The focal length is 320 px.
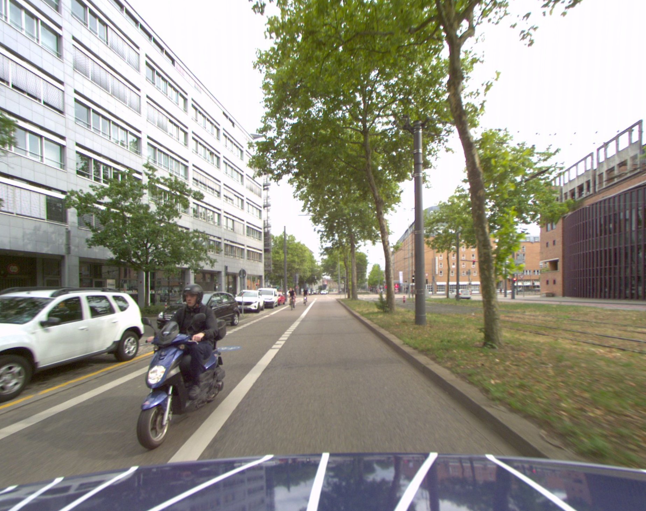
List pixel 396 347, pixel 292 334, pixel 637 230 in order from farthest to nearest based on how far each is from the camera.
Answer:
pixel 637 230 → pixel 292 334 → pixel 396 347

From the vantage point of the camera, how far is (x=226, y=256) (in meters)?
38.0

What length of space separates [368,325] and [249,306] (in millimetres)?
11305

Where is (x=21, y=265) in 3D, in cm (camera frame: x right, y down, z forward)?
(-1882, 69, 2024)

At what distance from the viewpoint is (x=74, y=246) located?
20.0 metres

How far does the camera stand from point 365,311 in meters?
19.5

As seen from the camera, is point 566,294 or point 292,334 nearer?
point 292,334

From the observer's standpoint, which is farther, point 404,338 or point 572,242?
point 572,242

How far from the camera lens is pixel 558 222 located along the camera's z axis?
173ft

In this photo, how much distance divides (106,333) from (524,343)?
9.75 metres

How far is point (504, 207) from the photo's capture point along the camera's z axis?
29.5 meters

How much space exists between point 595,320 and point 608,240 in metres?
30.1

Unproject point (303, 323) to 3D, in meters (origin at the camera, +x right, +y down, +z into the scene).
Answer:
(-0.94, 3.41, 15.52)

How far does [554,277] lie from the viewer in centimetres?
5342

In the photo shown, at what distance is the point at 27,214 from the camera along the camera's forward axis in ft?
58.6

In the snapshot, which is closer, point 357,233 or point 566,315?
point 566,315

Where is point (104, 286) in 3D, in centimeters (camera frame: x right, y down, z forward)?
(-1801, 260, 2635)

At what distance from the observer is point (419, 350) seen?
702cm

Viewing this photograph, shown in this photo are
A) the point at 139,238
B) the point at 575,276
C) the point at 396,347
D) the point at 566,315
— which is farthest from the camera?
the point at 575,276

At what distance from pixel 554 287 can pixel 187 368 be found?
6422 centimetres

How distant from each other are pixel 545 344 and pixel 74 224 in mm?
24636

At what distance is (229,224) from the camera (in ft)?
130

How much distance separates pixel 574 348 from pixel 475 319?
7947 mm
